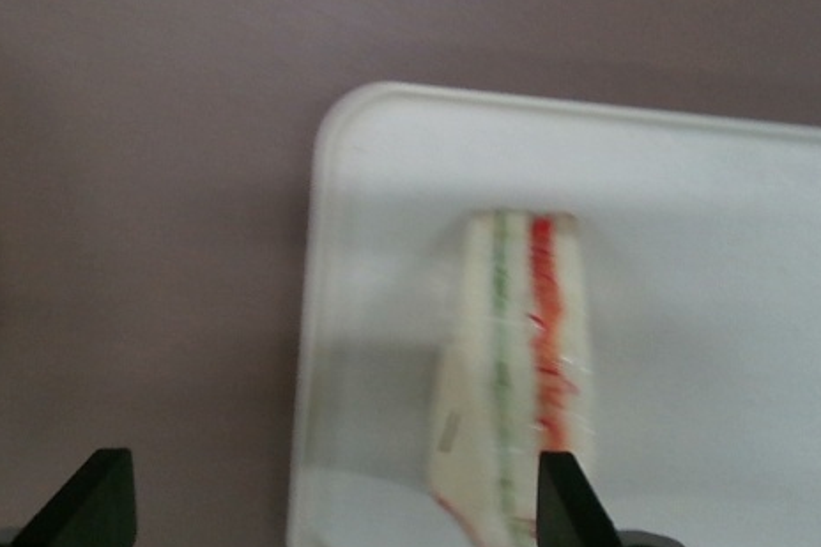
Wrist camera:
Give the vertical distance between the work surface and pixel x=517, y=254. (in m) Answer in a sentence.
Its height is 0.023 metres.
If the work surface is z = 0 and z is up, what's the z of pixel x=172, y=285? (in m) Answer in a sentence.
It's 0.000 metres up.
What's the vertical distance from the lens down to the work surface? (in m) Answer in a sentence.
The camera is at 0.322 metres.
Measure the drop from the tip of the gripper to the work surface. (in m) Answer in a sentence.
The tips are 0.174 metres up.
